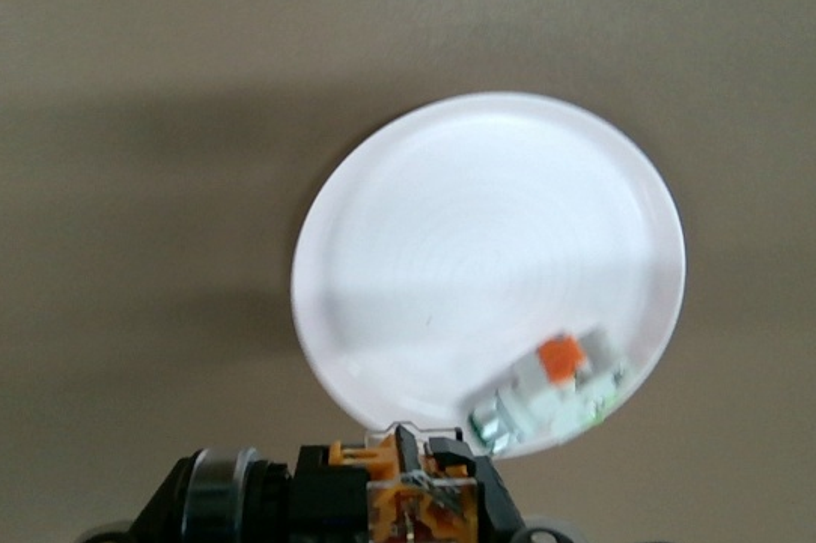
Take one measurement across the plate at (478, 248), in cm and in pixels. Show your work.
Real span: about 18.2 cm
Edges: (293, 302), (678, 216)
Span in pixels = sqrt((678 - 293)^2 + (302 - 216)^2) = 394 px
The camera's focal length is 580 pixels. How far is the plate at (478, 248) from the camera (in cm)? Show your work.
Distance from the camera = focal length * real span / span in pixels = 580 * 18.2 / 394 = 26.8 cm
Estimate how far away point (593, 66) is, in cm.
25.6
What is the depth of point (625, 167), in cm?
26.0
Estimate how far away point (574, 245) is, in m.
0.28
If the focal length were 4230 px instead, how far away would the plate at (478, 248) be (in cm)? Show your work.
Distance from the camera = focal length * real span / span in pixels = 4230 * 18.2 / 394 = 195.4 cm
